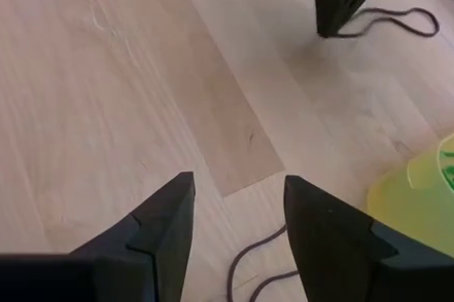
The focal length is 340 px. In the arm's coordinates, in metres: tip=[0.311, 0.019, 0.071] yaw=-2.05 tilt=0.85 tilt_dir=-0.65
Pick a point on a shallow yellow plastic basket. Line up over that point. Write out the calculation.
Shallow yellow plastic basket: at (413, 202)
Spot straight below the gripper: (200, 232)
Offset right in the picture ≈ 0.111 m
Offset up in the picture ≈ 0.014 m
Picture right, in the arm's axes = (cos(yaw), sin(yaw)) = (cos(-2.05), sin(-2.05)) = (-0.461, -0.887)
Picture up, in the arm's axes = (-sin(yaw), cos(yaw)) = (0.887, -0.461)
Move = offset right * picture right + offset up * picture up = 0.111 * (-0.461, -0.887) + 0.014 * (0.887, -0.461) = (-0.039, -0.105) m
Target = tip + move = (0.311, 0.019) + (-0.039, -0.105) = (0.272, -0.086) m
Distance to move = sqrt((-0.039)^2 + (-0.105)^2) = 0.112 m
Already lined up (within 0.02 m)? 0.112 >= 0.02, so no
